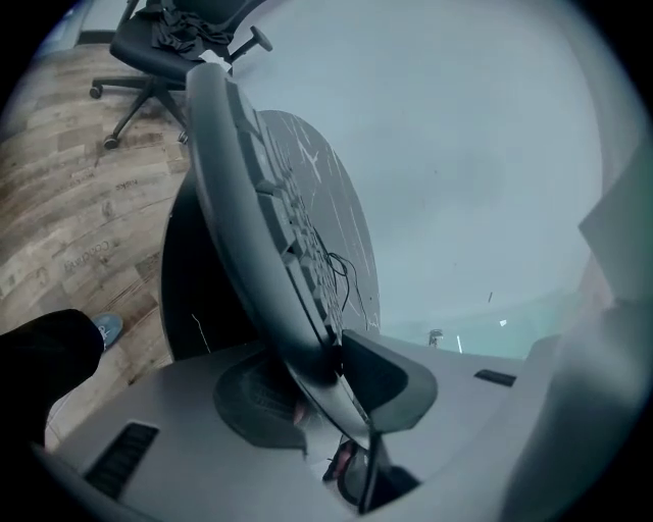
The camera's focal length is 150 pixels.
* **pixel (457, 334) depth (from camera) (mm):** 888
* **dist pixel (451, 248) to pixel (406, 283) (mm):** 318
* **camera depth of pixel (398, 299) (mm):** 903
